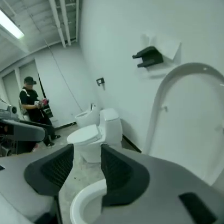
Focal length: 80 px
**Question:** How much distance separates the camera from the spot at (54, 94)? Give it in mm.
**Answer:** 2049 mm

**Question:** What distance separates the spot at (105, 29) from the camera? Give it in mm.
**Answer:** 713 mm

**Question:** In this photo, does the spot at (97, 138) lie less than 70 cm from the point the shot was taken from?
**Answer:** nope

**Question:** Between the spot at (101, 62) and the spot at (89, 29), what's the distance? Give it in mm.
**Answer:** 692 mm

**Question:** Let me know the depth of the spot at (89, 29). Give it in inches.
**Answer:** 39.1 in

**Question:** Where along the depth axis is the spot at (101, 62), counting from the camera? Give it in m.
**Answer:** 1.225 m

